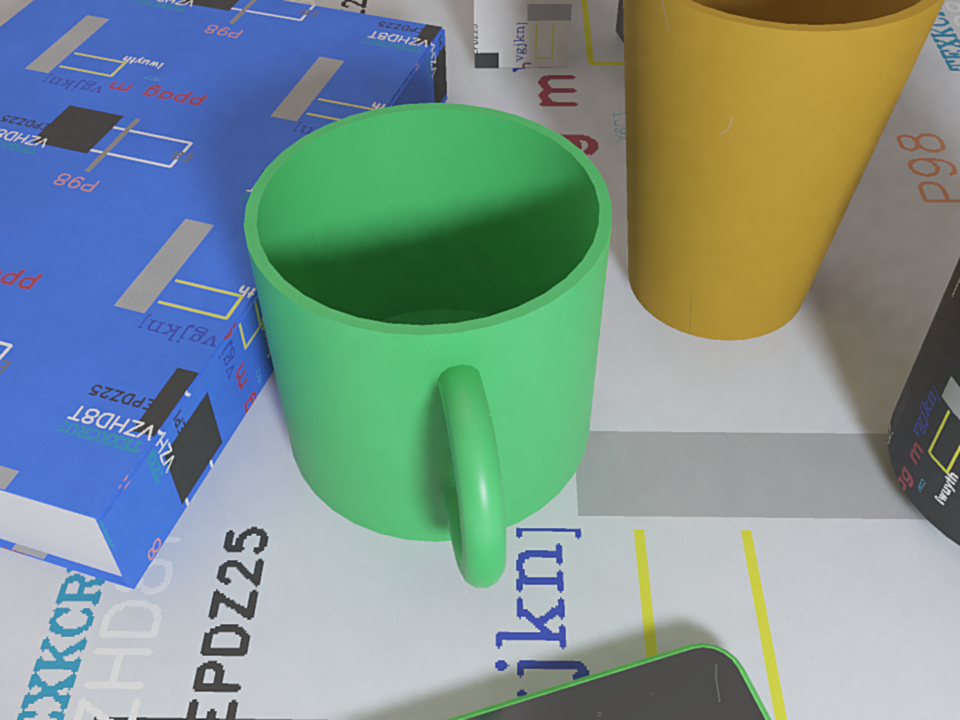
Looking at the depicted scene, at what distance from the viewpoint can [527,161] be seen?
11.31 inches

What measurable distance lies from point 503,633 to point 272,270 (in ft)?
0.350

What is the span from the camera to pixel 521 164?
0.949ft

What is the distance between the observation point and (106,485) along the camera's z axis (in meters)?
0.258

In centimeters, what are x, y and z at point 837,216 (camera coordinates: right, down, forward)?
(10.4, -4.2, 30.5)

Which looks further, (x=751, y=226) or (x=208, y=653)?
(x=751, y=226)

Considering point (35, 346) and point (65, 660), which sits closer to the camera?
point (65, 660)

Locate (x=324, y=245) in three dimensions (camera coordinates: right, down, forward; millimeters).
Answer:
(-44, -33, 301)

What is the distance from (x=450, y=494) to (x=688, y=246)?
4.12 inches

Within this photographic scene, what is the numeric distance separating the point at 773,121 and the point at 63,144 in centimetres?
23.3

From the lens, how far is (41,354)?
28.8cm

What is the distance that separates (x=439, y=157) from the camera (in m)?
0.297

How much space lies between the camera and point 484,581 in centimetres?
23.4

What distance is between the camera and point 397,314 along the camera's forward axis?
33.8cm

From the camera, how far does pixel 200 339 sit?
292mm

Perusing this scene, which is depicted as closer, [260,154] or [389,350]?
[389,350]

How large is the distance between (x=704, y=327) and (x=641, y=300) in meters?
0.024
